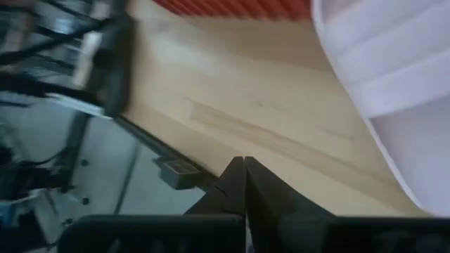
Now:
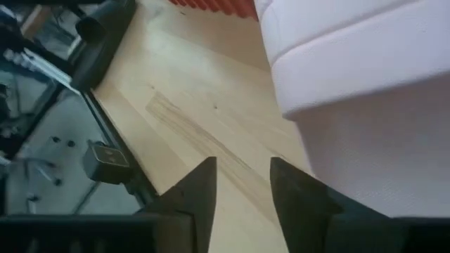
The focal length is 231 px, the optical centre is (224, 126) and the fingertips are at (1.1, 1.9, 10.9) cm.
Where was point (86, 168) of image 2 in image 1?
[169, 181]
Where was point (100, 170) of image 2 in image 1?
[181, 180]
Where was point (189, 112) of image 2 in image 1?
[236, 114]
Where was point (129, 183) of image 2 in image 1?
[202, 184]
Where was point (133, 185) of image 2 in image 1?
[205, 185]
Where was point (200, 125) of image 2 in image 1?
[251, 122]
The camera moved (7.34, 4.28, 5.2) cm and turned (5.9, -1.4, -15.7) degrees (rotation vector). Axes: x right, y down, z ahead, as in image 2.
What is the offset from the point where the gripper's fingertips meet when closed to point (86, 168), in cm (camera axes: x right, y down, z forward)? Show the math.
Same point in image 1: (169, 181)
Lens distortion: small
Without the rotation = (169, 181) rotated by (-5.9, 1.4, 15.7) degrees = (157, 189)
Disparity in x = 157 - 86 = 71 px
Pixels from centre = 157 - 224 = -67 px
Depth = (focal length * move right - pixels from centre * move ahead) / disparity = (231 * 7.34 - (-67) * 5.2) / 71 = (1695.54 - (-348.4)) / 71 = 2043.94 / 71 = 28.8 cm
Right of the camera ≈ -17.3 cm
Down from the camera ≈ 5.4 cm
From the fingertips = (right, down, depth) - fingertips = (-17.3, 5.4, 28.8) - (1.1, 1.9, 10.9) = (-18.4, 3.5, 17.9) cm
Between the fingers? no
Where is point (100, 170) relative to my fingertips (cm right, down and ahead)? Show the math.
Same point in image 1: (181, 180)
Lens distortion: small
Without the rotation = (181, 180) rotated by (-5.9, 1.4, 15.7) degrees = (169, 192)
Disparity in x = 169 - 100 = 69 px
Pixels from centre = 169 - 224 = -55 px
Depth = (focal length * move right - pixels from centre * move ahead) / disparity = (231 * 7.34 - (-55) * 5.2) / 69 = (1695.54 - (-286)) / 69 = 1981.54 / 69 = 28.7 cm
Right of the camera ≈ -15.5 cm
Down from the camera ≈ 5.6 cm
From the fingertips = (right, down, depth) - fingertips = (-15.5, 5.6, 28.7) - (1.1, 1.9, 10.9) = (-16.6, 3.7, 17.8) cm
Between the fingers? no
